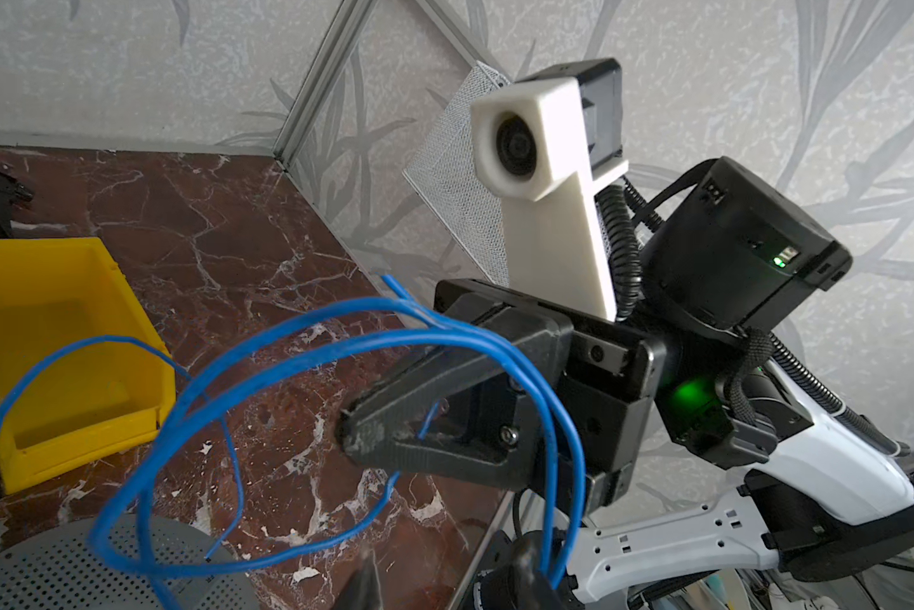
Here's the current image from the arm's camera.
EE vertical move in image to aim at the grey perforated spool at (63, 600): down
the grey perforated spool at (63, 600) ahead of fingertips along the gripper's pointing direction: 11.7 cm
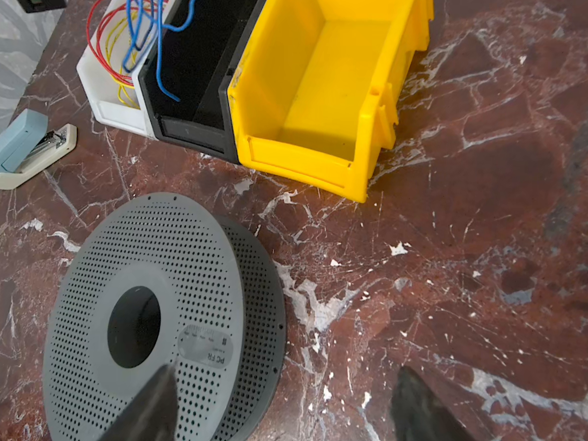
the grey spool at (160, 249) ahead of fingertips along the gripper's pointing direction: 15.8 cm
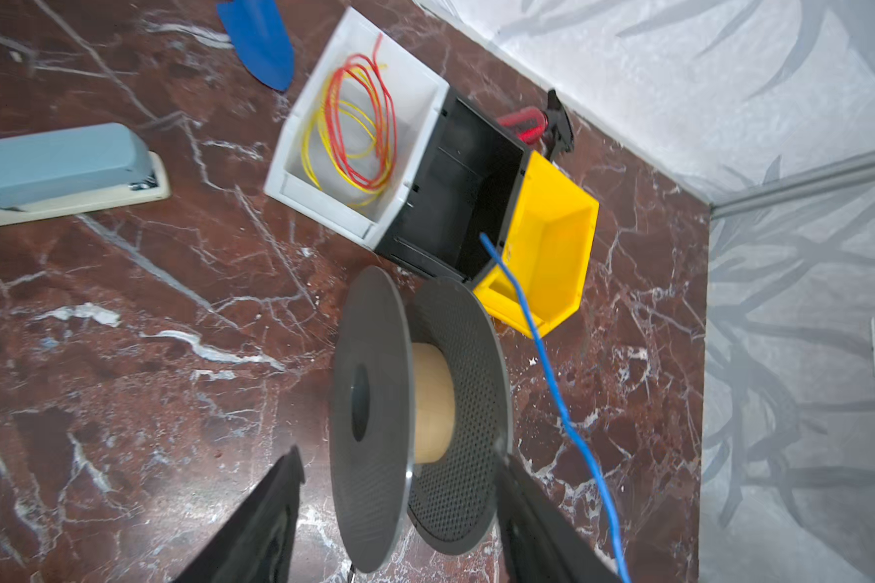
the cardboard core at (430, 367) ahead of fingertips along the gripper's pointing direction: 13.2 cm
